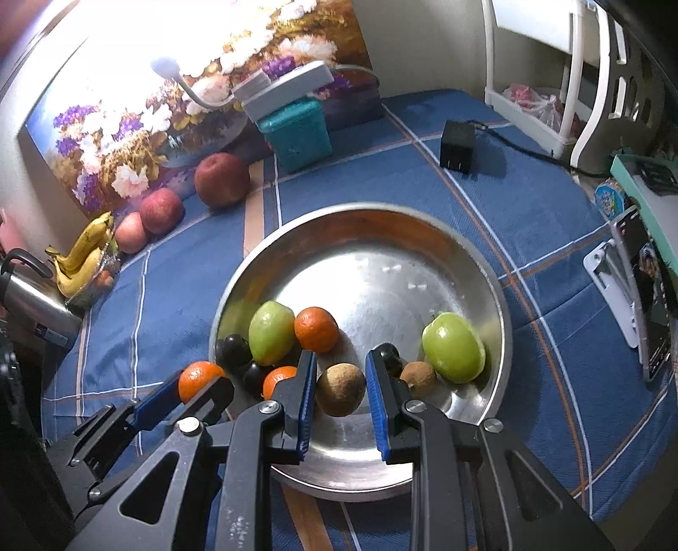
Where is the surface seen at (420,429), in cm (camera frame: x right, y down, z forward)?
(2.6, 4.3, 6.9)

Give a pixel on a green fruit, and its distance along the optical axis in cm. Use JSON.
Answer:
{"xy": [271, 332], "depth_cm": 19.0}

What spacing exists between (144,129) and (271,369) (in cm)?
40.9

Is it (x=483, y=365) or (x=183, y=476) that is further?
(x=483, y=365)

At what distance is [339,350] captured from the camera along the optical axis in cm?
20.7

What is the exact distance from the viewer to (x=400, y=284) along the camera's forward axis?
0.22 meters

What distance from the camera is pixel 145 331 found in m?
0.27

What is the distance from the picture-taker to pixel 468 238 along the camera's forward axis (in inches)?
8.62

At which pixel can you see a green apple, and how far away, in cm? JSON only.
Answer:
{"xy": [452, 346], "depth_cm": 15.1}

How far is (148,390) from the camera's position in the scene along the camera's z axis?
0.762ft

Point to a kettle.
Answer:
(34, 305)

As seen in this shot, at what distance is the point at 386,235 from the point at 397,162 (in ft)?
0.42

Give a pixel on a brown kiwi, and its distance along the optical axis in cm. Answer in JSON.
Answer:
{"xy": [341, 389], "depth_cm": 10.9}

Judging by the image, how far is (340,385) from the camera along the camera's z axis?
0.11 meters

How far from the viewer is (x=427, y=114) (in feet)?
1.08

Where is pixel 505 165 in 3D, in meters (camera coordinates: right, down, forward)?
(0.210, -0.157, 0.248)

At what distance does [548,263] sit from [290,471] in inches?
11.03

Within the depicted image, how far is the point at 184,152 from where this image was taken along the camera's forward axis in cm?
32.0

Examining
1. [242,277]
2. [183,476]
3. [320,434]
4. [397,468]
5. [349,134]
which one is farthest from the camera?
[349,134]

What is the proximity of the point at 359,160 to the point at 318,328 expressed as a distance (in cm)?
23.0

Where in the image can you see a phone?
[648,297]

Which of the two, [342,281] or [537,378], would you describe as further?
[342,281]
